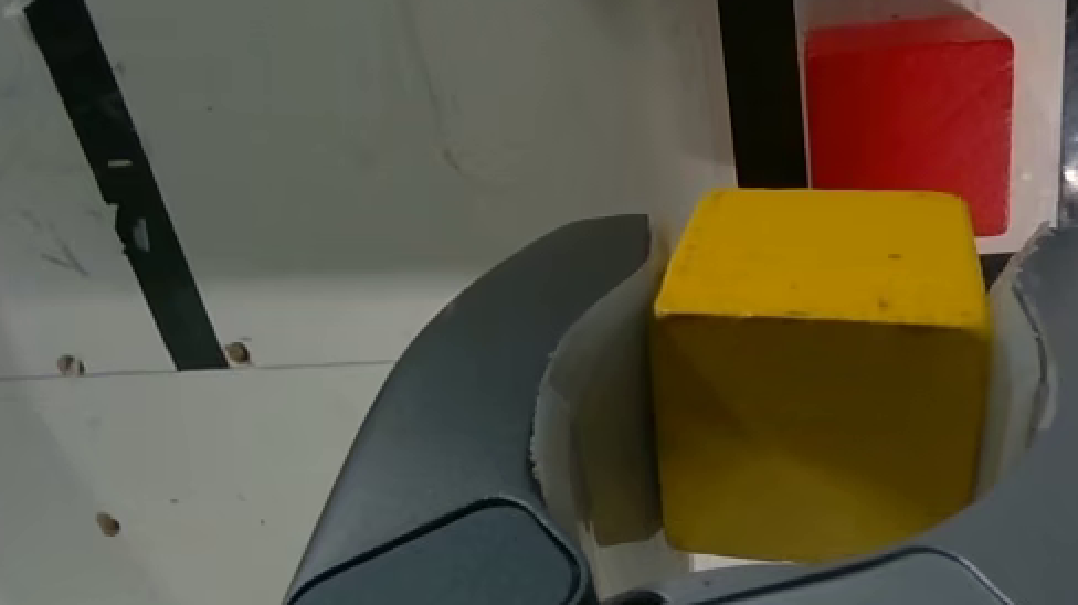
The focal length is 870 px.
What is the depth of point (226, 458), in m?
0.292
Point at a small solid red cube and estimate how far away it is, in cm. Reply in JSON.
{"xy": [904, 96], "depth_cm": 16.6}
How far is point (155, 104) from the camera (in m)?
0.241
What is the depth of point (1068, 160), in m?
0.209
